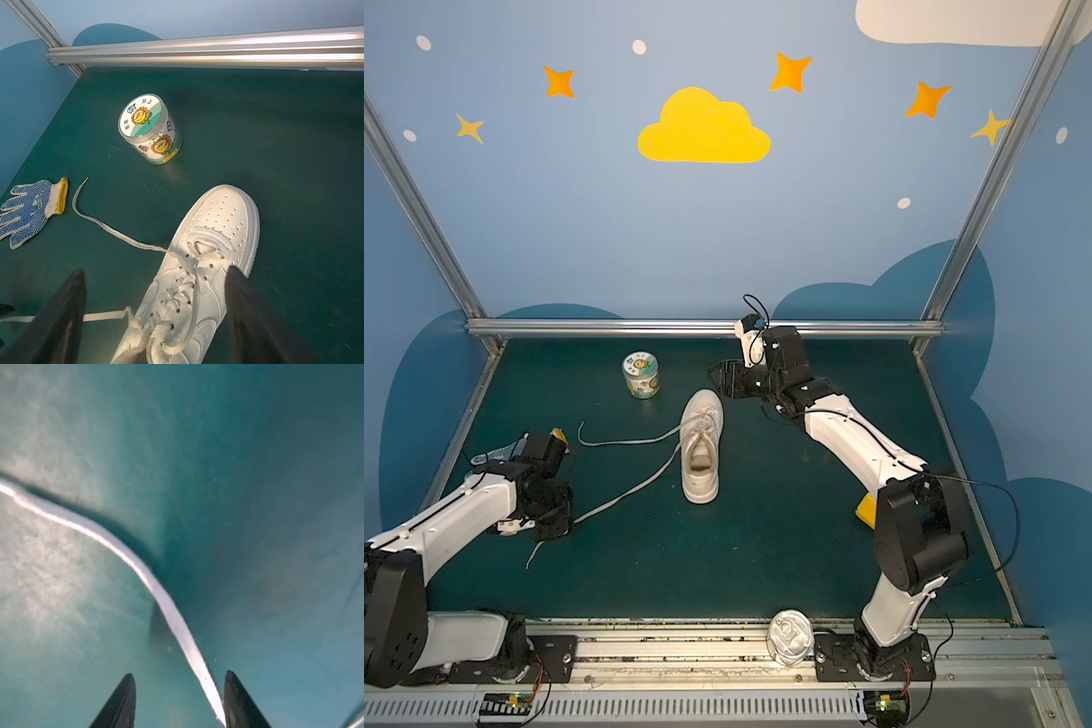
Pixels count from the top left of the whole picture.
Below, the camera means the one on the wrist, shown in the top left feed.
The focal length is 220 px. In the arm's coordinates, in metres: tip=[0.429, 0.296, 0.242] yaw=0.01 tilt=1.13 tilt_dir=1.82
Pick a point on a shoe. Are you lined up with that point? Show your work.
Shoe: at (202, 279)
Going straight down, the gripper lands at: (235, 300)
Error right in the picture: about -0.015 m
Error up in the picture: about 0.014 m
Picture right, in the arm's axes = (cos(yaw), sin(yaw)) = (cos(0.01), sin(0.01)) = (1.000, 0.010)
Picture up, in the arm's axes = (-sin(yaw), cos(yaw)) = (-0.010, 1.000)
Move = error right * picture right + error up * picture up = -0.015 * (1.000, 0.010) + 0.014 * (-0.010, 1.000) = (-0.015, 0.014) m
Goal = tip + move = (0.429, 0.296) + (-0.015, 0.014) = (0.414, 0.310) m
Length of the move = sqrt((-0.015)^2 + 0.014^2) = 0.021 m
Lined up (within 0.02 m)? 0.021 >= 0.02, so no
